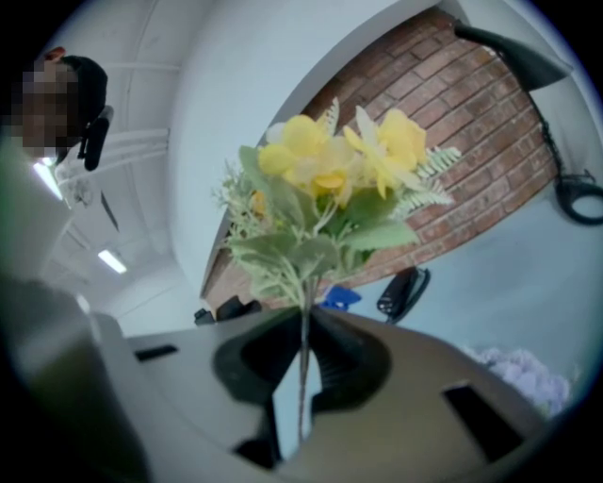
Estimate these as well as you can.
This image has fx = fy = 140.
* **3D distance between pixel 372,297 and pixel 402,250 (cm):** 19.3
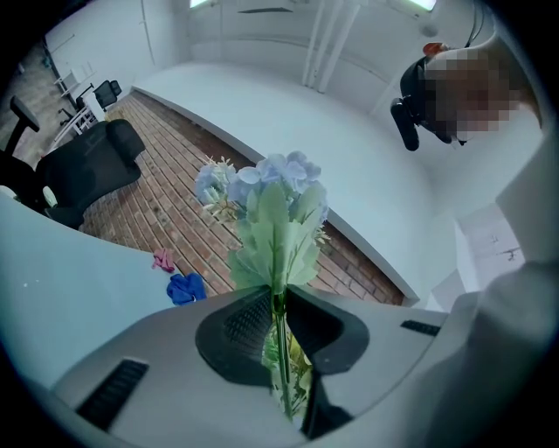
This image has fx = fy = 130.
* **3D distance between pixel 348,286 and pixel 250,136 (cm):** 99.4
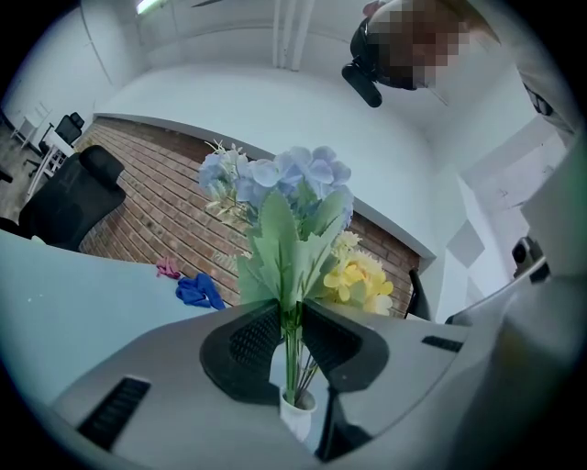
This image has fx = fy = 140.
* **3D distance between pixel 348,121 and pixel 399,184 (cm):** 57.5
